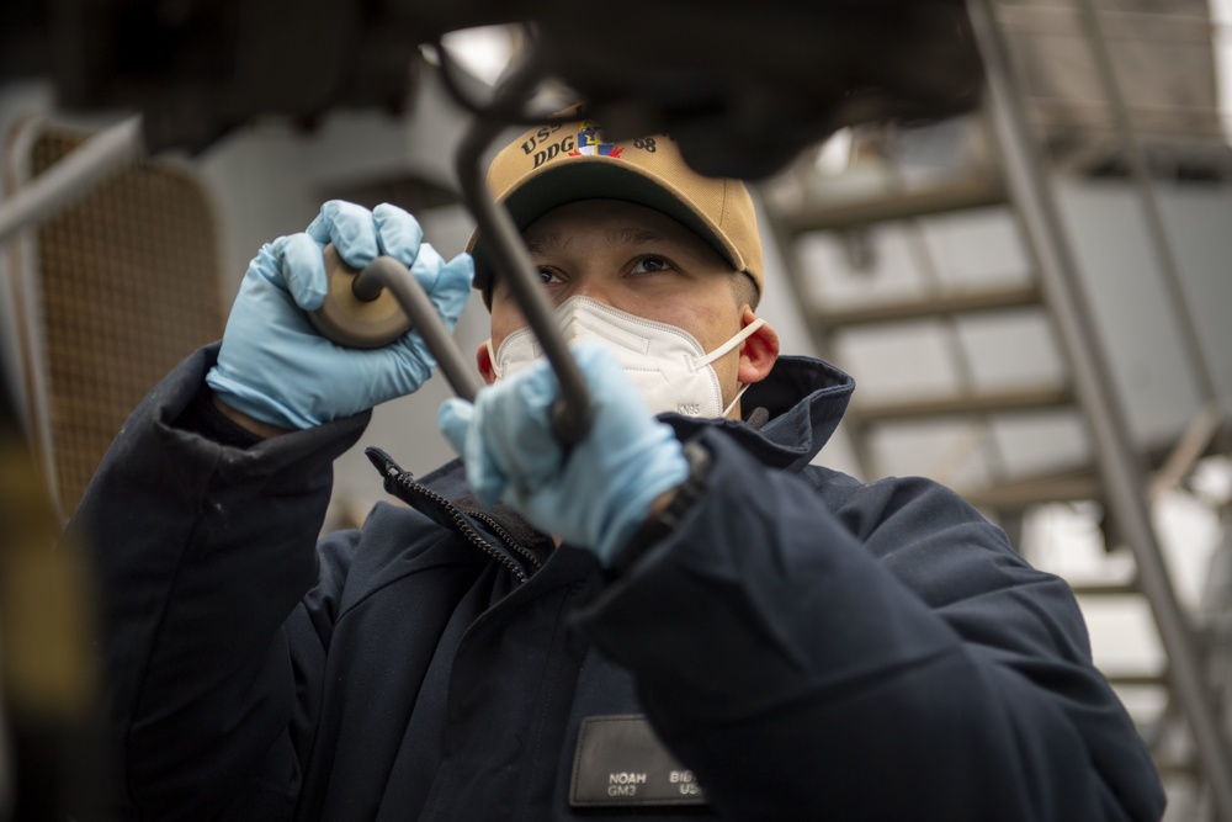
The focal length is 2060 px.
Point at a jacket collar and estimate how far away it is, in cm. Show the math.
Pixel: (775, 441)
Edges: (424, 482), (849, 397)
Size in the image = √((849 − 424)² + (482 − 397)²) = 433 px
Physical size ≈ 27.5 cm
Depth = focal length × physical size ÷ size in the image = 2060 × 27.5 ÷ 433 = 130.8 cm
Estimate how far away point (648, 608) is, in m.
0.964
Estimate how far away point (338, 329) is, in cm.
115.8
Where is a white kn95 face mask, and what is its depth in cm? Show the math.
Pixel: (637, 354)
Edges: (489, 341), (745, 386)
Size in the image = √((745 − 489)² + (386 − 341)²) = 260 px
Physical size ≈ 16.6 cm
Depth = focal length × physical size ÷ size in the image = 2060 × 16.6 ÷ 260 = 131.5 cm
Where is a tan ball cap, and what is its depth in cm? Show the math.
Pixel: (620, 178)
Edges: (492, 168), (755, 215)
Size in the image = √((755 − 492)² + (215 − 168)²) = 267 px
Physical size ≈ 17.6 cm
Depth = focal length × physical size ÷ size in the image = 2060 × 17.6 ÷ 267 = 135.8 cm
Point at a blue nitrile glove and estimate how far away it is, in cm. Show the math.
Pixel: (304, 358)
Edges: (228, 404), (423, 234)
Size in the image = √((423 − 228)² + (404 − 234)²) = 259 px
Physical size ≈ 14.6 cm
Depth = focal length × physical size ÷ size in the image = 2060 × 14.6 ÷ 259 = 116.1 cm
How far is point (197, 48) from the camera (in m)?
0.802
